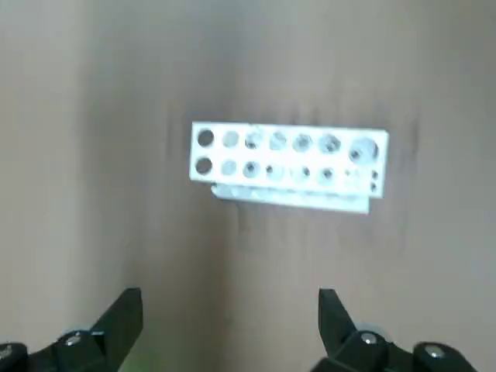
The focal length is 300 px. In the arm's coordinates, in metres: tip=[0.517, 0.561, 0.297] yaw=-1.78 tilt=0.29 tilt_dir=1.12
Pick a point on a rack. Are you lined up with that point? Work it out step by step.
Rack: pixel (287, 164)
Going straight down, the gripper lands at: (300, 215)
Error right in the picture ≈ -0.003 m
Error up in the picture ≈ 0.071 m
Picture right, in the arm's axes = (cos(yaw), sin(yaw)) = (cos(-1.78), sin(-1.78)) = (-0.208, -0.978)
Picture up, in the arm's axes = (-sin(yaw), cos(yaw)) = (0.978, -0.208)
Move = error right × picture right + error up × picture up = -0.003 × (-0.208, -0.978) + 0.071 × (0.978, -0.208) = (0.070, -0.012) m
Target = tip + move = (0.517, 0.561) + (0.070, -0.012) = (0.587, 0.549) m
Length of the move = √(0.070² + (-0.012)²) = 0.071 m
Lined up (within 0.02 m)? 0.071 ≥ 0.02, so no
